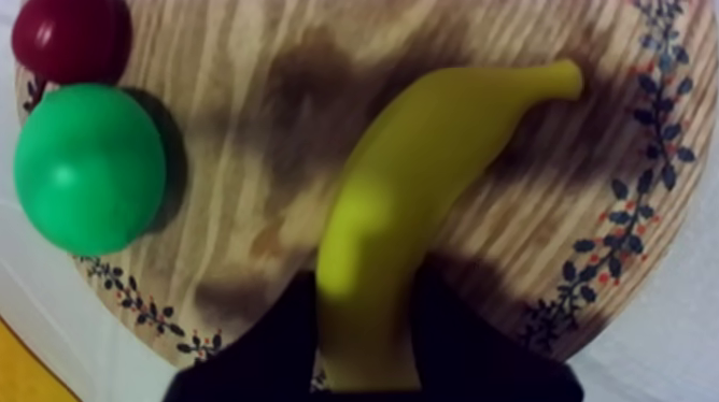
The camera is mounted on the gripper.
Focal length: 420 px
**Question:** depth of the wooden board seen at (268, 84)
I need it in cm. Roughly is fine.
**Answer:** Around 15 cm

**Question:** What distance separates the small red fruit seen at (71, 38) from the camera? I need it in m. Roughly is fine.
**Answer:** Around 0.13 m

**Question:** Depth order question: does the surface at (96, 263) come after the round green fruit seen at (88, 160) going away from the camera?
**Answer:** Yes

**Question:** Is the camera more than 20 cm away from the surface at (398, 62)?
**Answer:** No

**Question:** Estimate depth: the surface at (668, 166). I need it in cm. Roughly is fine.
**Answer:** Around 12 cm

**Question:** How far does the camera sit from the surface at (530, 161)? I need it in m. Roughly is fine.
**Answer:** Around 0.13 m

